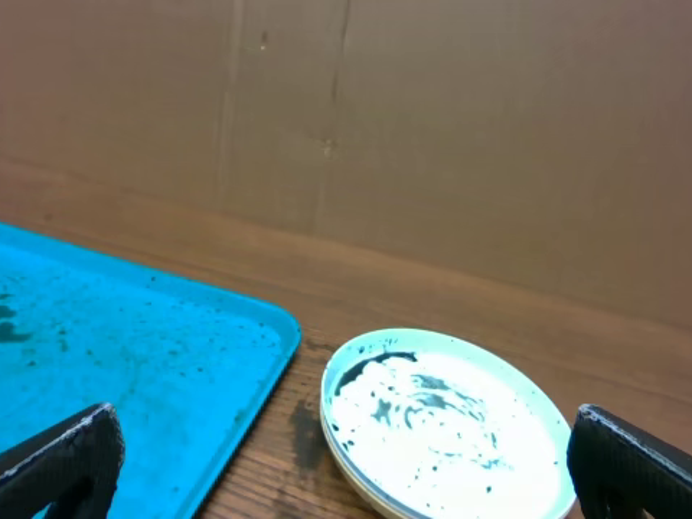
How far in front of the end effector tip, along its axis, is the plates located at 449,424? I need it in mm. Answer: 189 millimeters
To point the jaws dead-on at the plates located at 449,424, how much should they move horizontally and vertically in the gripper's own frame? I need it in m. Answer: Right by 0.076 meters / down by 0.183 meters
